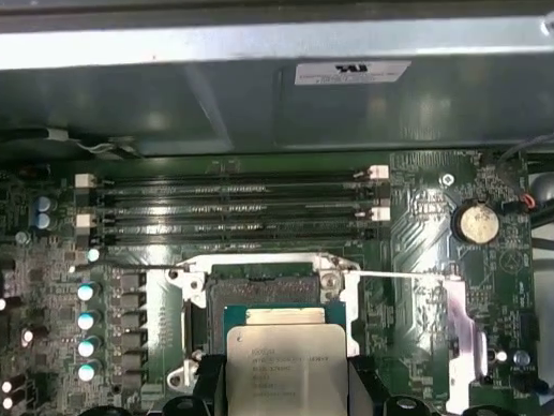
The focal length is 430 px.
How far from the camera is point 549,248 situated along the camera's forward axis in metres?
0.24

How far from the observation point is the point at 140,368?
217mm

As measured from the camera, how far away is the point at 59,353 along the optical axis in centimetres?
22.0

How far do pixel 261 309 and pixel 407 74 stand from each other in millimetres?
93

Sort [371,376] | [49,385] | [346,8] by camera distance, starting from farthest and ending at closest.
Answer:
1. [49,385]
2. [371,376]
3. [346,8]

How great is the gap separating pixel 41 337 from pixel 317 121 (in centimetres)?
17.9

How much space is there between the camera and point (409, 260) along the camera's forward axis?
226mm

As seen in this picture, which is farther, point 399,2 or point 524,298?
point 524,298

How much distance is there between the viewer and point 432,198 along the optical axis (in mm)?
228

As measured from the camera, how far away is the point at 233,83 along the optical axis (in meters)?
0.12

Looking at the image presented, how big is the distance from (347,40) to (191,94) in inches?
2.61

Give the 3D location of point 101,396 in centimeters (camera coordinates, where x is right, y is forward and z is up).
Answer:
(-9.3, 22.0, -10.0)

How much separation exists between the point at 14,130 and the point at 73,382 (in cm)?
13.4

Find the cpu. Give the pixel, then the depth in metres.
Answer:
(285, 380), 0.149 metres

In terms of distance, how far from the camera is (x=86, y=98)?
136mm

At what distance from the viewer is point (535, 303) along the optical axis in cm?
22.7

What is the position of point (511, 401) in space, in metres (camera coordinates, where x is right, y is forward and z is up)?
(0.122, 0.225, -0.101)

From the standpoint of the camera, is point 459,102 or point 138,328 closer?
point 459,102
